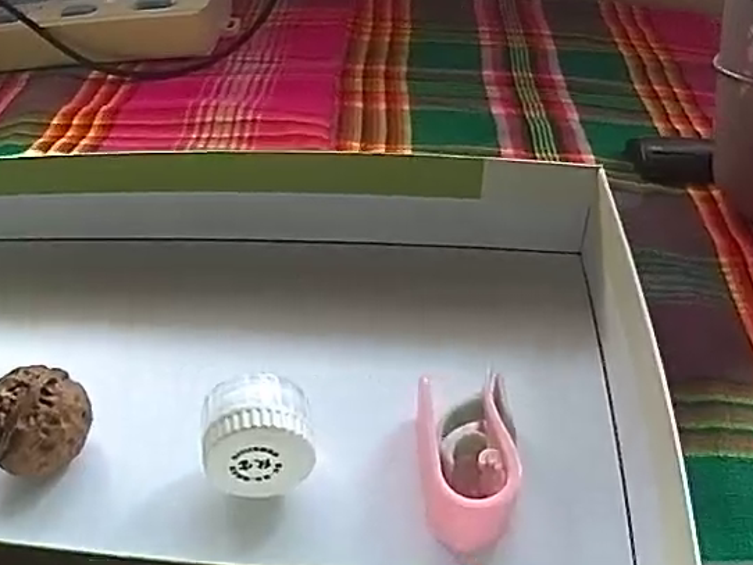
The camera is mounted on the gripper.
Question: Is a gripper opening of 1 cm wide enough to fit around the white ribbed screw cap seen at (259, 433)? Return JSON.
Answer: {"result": false}

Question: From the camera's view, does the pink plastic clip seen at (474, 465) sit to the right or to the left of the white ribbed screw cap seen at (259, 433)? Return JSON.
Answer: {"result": "right"}

